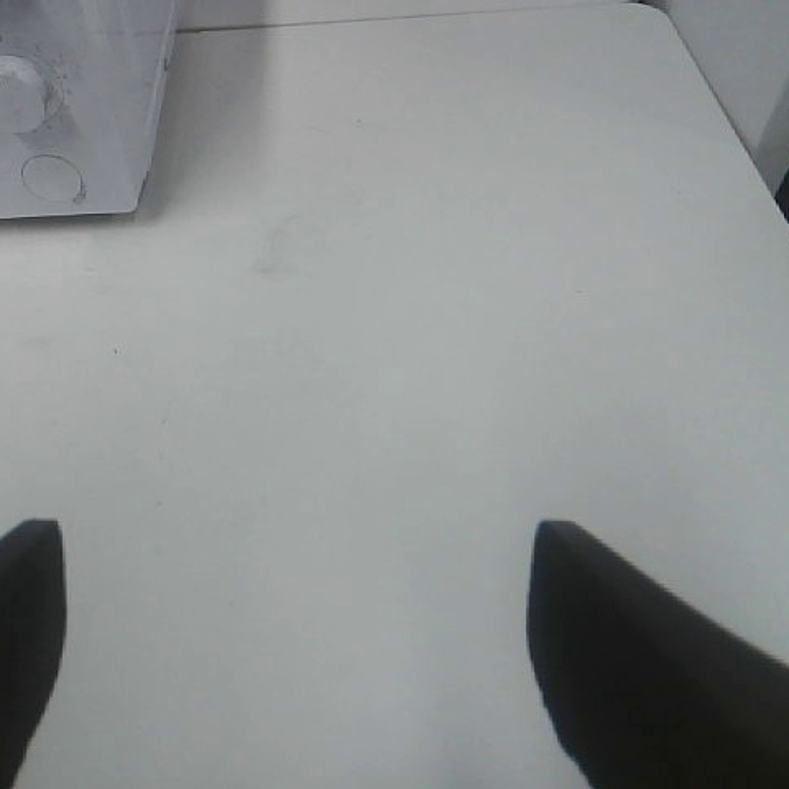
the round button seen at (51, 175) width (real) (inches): 1.4
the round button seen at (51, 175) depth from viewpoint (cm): 49.6
